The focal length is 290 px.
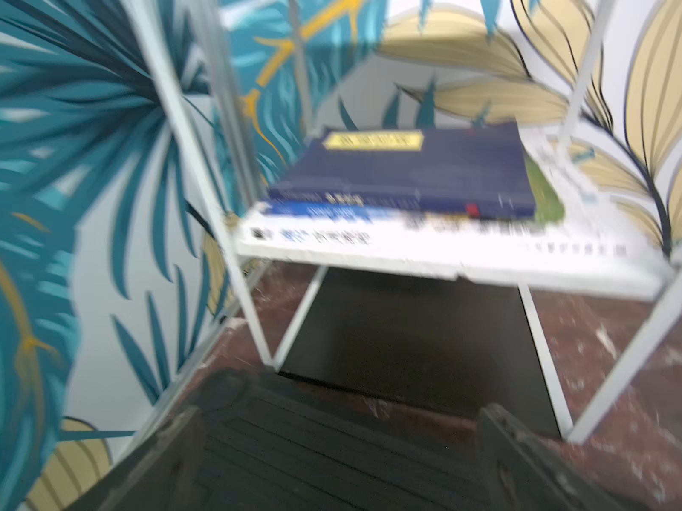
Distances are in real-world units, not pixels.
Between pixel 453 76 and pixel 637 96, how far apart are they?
0.219 meters

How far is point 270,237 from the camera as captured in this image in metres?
0.221

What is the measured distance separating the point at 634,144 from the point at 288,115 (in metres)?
0.482

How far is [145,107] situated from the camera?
0.330 meters

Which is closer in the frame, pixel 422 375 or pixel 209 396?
pixel 209 396

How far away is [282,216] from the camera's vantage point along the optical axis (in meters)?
0.223

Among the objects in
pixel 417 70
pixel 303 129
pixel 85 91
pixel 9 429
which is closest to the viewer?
pixel 9 429

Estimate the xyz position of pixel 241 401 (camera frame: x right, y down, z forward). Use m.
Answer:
(-0.079, 0.109, 0.228)

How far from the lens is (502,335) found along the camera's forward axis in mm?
348

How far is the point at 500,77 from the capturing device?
371mm

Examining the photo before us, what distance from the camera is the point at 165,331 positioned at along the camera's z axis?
378 mm

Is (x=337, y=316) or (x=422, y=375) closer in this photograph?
(x=422, y=375)

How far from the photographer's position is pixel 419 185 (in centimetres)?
20.3

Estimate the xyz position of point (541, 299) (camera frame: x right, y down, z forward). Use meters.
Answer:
(0.268, 0.056, 0.385)

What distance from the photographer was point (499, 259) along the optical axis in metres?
0.174

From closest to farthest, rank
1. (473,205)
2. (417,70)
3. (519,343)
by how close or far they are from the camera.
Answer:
(473,205) < (519,343) < (417,70)

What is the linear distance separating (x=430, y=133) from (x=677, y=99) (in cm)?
33.6

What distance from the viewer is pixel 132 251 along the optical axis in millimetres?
325

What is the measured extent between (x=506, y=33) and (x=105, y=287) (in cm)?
53.2

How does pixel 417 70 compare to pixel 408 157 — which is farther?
pixel 417 70

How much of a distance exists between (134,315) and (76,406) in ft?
0.302

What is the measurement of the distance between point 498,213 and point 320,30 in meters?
0.356

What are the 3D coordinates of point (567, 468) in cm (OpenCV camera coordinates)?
(5.2, 4.6, 6.6)
